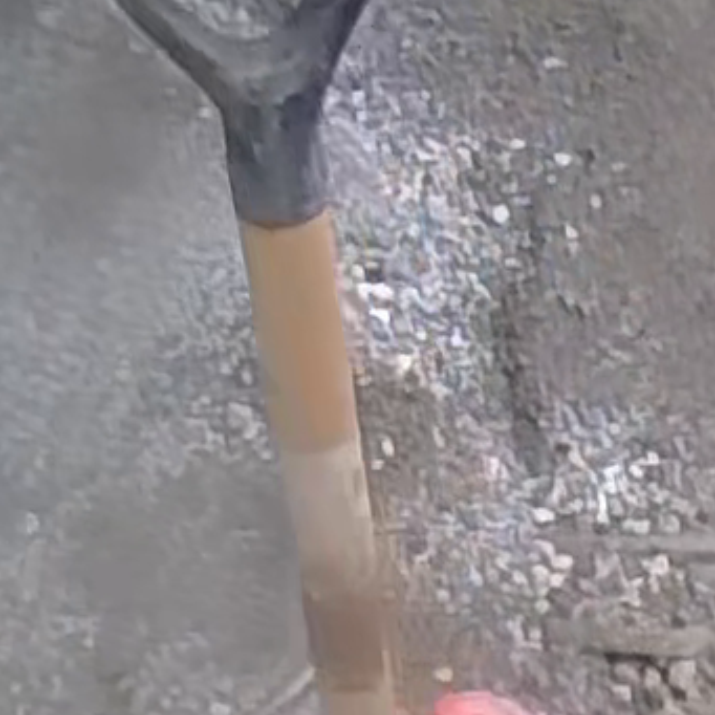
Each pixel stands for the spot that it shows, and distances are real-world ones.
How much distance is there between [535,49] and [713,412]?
47.6 cm

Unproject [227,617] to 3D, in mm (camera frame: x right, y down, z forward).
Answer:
(-109, 216, 1208)

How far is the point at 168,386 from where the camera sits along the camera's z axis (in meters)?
1.316

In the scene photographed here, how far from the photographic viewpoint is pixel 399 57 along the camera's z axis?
157.2cm

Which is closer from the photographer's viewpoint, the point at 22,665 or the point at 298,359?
the point at 298,359

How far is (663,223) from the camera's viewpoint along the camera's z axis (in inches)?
63.44

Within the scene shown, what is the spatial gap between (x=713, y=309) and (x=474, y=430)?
1.090 ft

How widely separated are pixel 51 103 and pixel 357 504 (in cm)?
81.8

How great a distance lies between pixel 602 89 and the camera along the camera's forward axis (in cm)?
168.2

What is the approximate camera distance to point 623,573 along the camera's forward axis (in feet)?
4.418

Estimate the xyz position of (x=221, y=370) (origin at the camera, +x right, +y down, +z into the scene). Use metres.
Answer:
(-0.127, 0.012, 1.337)

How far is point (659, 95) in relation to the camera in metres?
1.687

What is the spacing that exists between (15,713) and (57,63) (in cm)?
62.6

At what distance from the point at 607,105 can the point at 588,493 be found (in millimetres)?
512

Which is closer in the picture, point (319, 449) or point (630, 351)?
point (319, 449)

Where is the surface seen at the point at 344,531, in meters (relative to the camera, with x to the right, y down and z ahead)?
(-0.006, 0.078, 0.652)

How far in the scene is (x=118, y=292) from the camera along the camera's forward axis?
4.337ft

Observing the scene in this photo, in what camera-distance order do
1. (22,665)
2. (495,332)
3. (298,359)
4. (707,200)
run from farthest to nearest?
(707,200)
(495,332)
(22,665)
(298,359)

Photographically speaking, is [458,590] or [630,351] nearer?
[458,590]

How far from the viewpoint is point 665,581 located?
135.8cm

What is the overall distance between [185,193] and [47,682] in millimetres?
504

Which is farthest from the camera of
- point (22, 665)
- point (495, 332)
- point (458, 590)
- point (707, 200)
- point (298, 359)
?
point (707, 200)

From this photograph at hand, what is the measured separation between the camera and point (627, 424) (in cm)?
145.6
